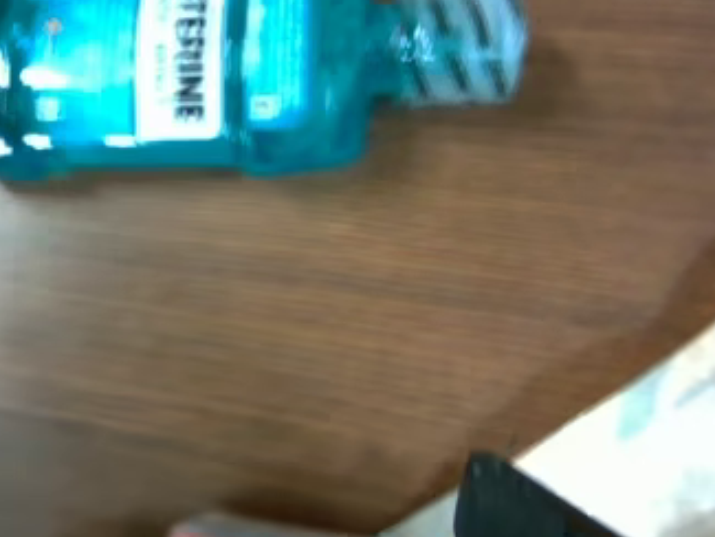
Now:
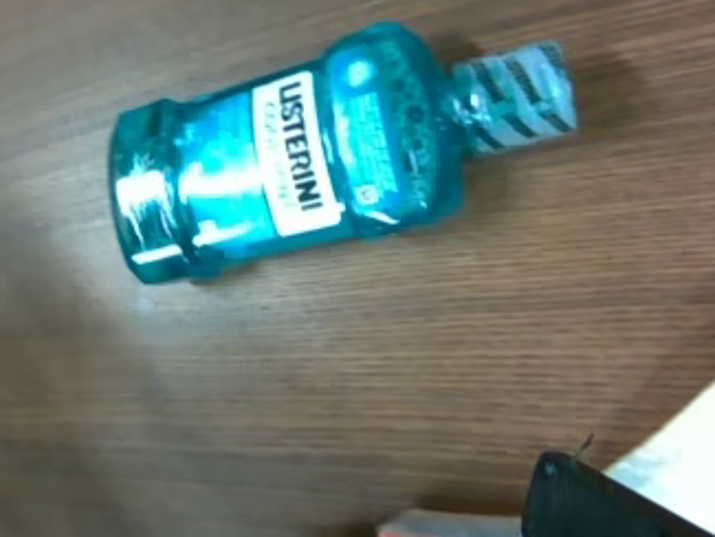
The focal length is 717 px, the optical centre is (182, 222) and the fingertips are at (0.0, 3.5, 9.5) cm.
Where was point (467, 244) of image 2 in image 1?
[348, 210]
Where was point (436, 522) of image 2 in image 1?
[245, 531]
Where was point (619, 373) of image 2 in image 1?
[481, 388]
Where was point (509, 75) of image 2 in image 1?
[463, 9]
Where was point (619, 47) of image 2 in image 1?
[558, 35]
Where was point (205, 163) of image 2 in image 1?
[67, 26]
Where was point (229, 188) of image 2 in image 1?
[90, 63]
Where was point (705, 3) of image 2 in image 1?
[650, 13]
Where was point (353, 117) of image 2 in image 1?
[271, 10]
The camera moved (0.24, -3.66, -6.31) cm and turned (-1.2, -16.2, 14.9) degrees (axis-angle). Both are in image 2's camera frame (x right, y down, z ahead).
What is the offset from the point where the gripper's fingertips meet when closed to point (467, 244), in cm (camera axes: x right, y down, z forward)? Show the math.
In image 1: (348, 210)
Lens distortion: small
With the camera's turn undone = (348, 210) rotated by (1.2, 16.2, -14.9) degrees = (569, 117)
Parallax in y = 117 - 244 = -127 px
Pixels from centre = 117 - 222 = -105 px
Depth = (focal length · move down - pixels from centre · move ahead) / parallax = (717 · (-3.66) - (-105) · (-6.31)) / (-127) = (-2624.22 - 662.55) / (-127) = -3286.77 / (-127) = 25.9 cm
Right of the camera = (x - centre x) · depth / focal length = (467 - 182) · 25.9 / 717 = 10.3 cm
Down from the camera = (y - centre y) · depth / focal length = (244 - 222) · 25.9 / 717 = 0.8 cm
Offset = (right, down, depth) - fingertips = (10.3, 0.8, 25.9) - (0.0, 3.5, 9.5) = (10.3, -2.7, 16.4) cm
Is that point where the fingertips would close? no
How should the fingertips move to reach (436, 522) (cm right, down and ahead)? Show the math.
In image 1: (245, 531)
Lens distortion: small
With the camera's turn undone = (245, 531) rotated by (1.2, 16.2, -14.9) degrees = (541, 483)
Parallax in x = 541 - 436 = 105 px
Pixels from centre = 541 - 182 = 359 px
Depth = (focal length · move right - pixels from centre · move ahead) / parallax = (717 · 0.24 - 359 · (-6.31)) / 105 = (172.08 - (-2265.29)) / 105 = 2437.37 / 105 = 23.2 cm
Right of the camera = (x - centre x) · depth / focal length = (436 - 182) · 23.2 / 717 = 8.2 cm
Down from the camera = (y - centre y) · depth / focal length = (522 - 222) · 23.2 / 717 = 9.7 cm
Offset = (right, down, depth) - fingertips = (8.2, 9.7, 23.2) - (0.0, 3.5, 9.5) = (8.2, 6.2, 13.7) cm
Is that point where the fingertips would close? no
